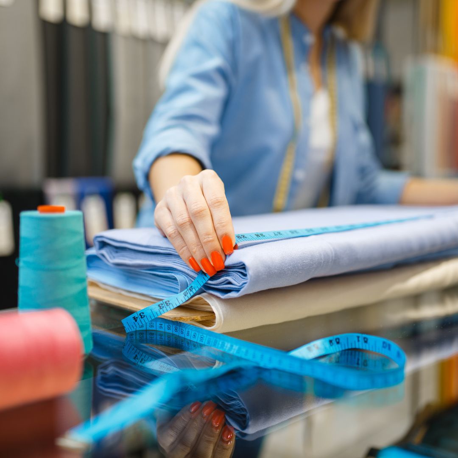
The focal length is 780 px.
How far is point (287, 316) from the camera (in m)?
0.785
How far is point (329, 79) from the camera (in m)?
1.410
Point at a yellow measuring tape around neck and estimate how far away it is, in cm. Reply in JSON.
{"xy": [298, 115], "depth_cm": 128.1}
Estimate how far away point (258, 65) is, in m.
1.232
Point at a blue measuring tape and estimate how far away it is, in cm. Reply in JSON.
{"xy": [244, 353], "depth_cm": 69.1}
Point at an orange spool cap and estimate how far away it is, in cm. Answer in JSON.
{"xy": [51, 209], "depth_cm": 70.5}
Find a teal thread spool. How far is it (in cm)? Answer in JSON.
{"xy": [55, 264], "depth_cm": 68.8}
